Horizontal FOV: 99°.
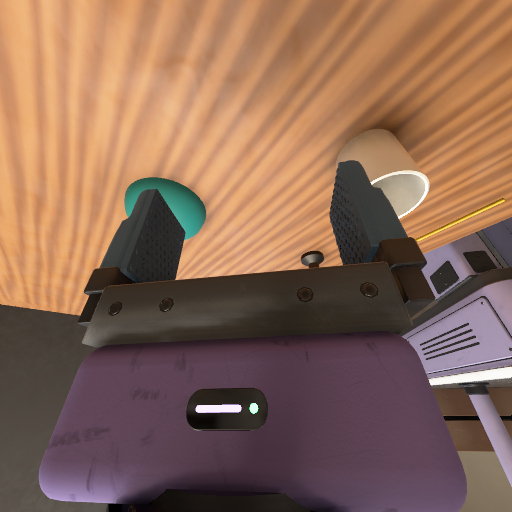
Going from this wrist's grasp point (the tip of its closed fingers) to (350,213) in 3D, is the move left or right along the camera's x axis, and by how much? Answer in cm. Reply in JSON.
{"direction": "right", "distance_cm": 4.5}

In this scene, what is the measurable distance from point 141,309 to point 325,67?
0.228 m

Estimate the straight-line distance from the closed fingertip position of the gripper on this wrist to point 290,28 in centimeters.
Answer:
14.6

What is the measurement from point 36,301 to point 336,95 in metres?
0.821

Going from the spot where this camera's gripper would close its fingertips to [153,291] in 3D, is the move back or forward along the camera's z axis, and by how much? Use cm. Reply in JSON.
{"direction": "back", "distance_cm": 5.5}

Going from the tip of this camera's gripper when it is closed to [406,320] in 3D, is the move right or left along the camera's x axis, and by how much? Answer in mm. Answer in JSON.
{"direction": "right", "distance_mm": 42}

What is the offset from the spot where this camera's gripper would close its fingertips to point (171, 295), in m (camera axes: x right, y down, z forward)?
(-0.024, 0.044, -0.057)

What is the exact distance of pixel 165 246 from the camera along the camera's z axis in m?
0.120

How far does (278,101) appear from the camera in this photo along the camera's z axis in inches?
7.92

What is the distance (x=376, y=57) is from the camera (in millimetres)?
176

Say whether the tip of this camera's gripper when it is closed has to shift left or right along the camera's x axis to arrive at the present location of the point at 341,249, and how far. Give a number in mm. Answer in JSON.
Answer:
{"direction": "right", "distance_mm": 49}

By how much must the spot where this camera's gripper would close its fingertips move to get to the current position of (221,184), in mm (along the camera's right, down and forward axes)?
(-40, -60, 150)

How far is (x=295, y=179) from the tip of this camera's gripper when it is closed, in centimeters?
16.9

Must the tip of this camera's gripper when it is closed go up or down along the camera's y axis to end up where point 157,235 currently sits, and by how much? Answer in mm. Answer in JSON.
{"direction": "down", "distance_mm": 21}

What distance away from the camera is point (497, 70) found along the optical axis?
0.606 feet

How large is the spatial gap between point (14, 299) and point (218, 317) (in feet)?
2.680

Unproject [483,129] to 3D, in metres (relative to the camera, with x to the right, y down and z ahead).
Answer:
(0.237, -0.132, 0.226)

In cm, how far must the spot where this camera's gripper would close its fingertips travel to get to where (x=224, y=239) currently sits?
25.1

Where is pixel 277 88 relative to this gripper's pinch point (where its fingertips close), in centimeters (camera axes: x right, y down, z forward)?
(2.3, -11.8, 6.5)

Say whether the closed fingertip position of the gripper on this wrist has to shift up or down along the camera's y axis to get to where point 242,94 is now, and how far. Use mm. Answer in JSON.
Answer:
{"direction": "up", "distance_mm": 115}
